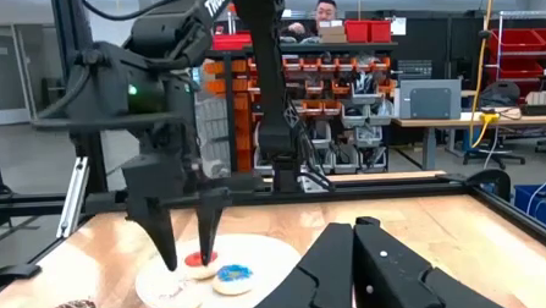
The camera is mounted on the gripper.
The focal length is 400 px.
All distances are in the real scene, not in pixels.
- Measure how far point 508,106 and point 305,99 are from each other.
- ~4.4 feet
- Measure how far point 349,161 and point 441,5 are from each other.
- ~11.4 feet
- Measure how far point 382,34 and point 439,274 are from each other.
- ~8.0 feet
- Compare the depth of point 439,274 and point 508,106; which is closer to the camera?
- Point 439,274
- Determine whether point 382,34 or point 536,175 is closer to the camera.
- Point 382,34
